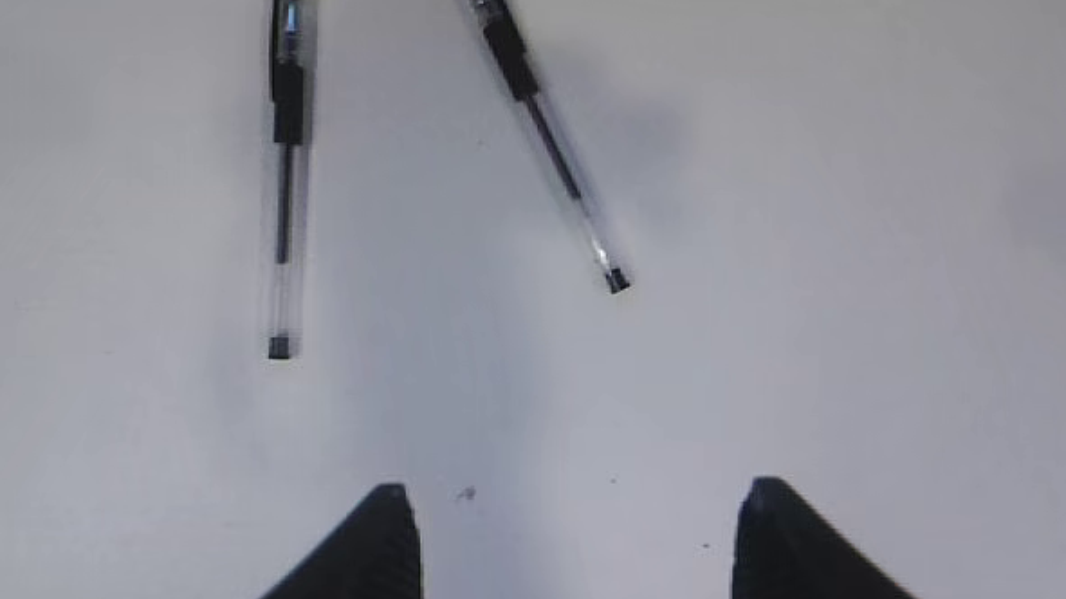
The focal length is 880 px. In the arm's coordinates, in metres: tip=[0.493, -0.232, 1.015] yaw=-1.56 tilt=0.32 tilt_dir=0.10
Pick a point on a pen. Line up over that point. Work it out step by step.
Pen: at (291, 17)
Where the gripper would land: (577, 322)
Offset right in the picture ≈ -0.109 m
Offset up in the picture ≈ 0.116 m
Picture right, in the arm's axes = (cos(yaw), sin(yaw)) = (cos(-1.56), sin(-1.56)) = (0.011, -1.000)
Picture up, in the arm's axes = (-sin(yaw), cos(yaw)) = (1.000, 0.011)
Move = offset right × picture right + offset up × picture up = -0.109 × (0.011, -1.000) + 0.116 × (1.000, 0.011) = (0.115, 0.110) m
Goal = tip + move = (0.493, -0.232) + (0.115, 0.110) = (0.608, -0.122) m
Length of the move = √(0.115² + 0.110²) = 0.159 m
Lined up already (within 0.02 m)? 0.159 ≥ 0.02, so no
